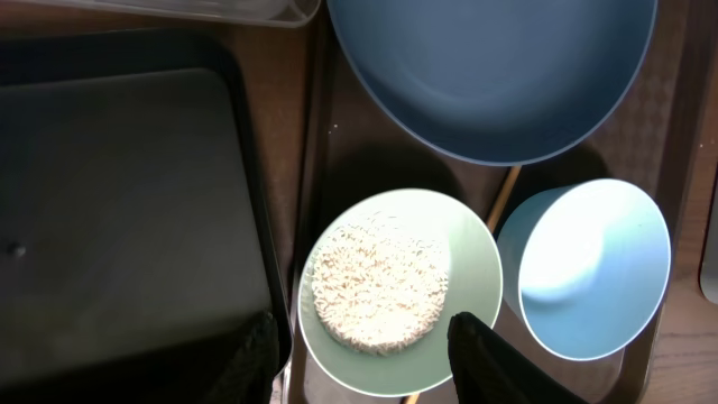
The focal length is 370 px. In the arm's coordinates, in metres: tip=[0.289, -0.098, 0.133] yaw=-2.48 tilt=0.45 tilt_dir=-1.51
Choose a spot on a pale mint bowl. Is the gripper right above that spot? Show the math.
Pale mint bowl: at (397, 375)
Spot straight below the gripper: (301, 236)
Error right in the picture ≈ 0.054 m
Error up in the picture ≈ -0.082 m
Picture right, in the arm's axes = (cos(yaw), sin(yaw)) = (cos(-2.48), sin(-2.48)) = (-0.789, -0.614)
Picture up, in the arm's axes = (-sin(yaw), cos(yaw)) = (0.614, -0.789)
Move = error right × picture right + error up × picture up = 0.054 × (-0.789, -0.614) + (-0.082) × (0.614, -0.789) = (-0.093, 0.032) m
Target = tip + move = (0.289, -0.098) + (-0.093, 0.032) = (0.196, -0.066) m
Length of the move = √((-0.093)² + 0.032²) = 0.098 m
Lined up (within 0.02 m)? 0.098 ≥ 0.02, so no
